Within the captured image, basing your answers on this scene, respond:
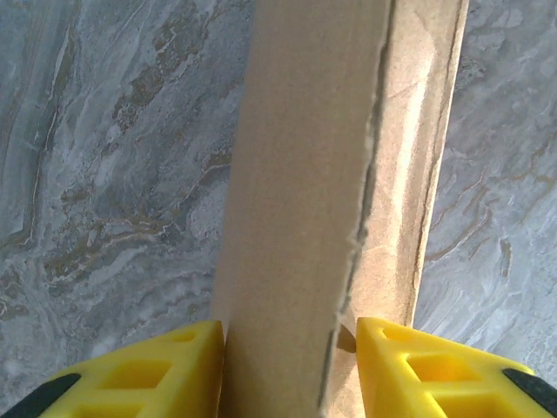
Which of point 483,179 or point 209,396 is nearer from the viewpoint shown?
point 209,396

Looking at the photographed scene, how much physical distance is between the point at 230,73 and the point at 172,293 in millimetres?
181

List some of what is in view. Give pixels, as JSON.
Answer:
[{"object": "folded cardboard", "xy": [300, 217]}]

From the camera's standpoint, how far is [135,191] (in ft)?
0.945

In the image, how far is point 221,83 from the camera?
26.6 cm

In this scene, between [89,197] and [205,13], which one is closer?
[205,13]

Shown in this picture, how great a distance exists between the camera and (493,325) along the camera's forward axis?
21.4 centimetres

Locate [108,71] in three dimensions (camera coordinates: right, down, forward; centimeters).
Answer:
(-15.3, -12.0, 29.6)

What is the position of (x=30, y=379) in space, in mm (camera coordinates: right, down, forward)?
(-240, 161, 321)

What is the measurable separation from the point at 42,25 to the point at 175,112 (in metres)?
0.171

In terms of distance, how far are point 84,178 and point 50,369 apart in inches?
7.13

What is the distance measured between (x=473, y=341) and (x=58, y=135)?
0.375 m

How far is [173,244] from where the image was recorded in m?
0.278

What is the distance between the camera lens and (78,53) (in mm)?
305

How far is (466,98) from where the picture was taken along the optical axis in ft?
0.714

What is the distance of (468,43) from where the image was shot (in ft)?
0.713

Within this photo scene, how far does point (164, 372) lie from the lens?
0.070 meters

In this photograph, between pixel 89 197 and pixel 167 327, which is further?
pixel 89 197
